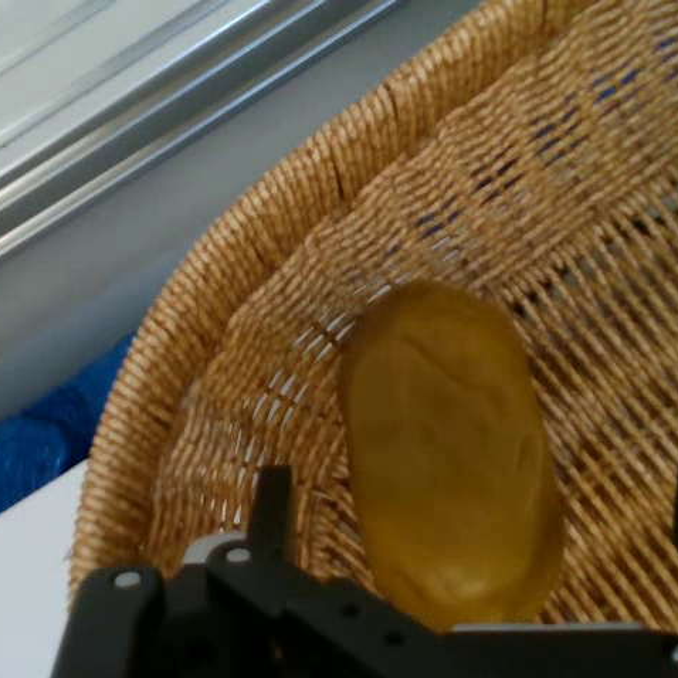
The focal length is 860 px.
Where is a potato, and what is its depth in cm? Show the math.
Location: (451, 454)
Opposite edges: (350, 471), (548, 438)
Apparent span = sqrt((548 - 350)^2 + (471 - 438)^2) = 201 px
True span: about 5.0 cm
Distance from the camera = focal length * true span / apparent span = 860 * 5.0 / 201 = 21.4 cm
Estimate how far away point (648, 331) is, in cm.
25.0
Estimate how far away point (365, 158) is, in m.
0.218
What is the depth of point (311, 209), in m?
0.219
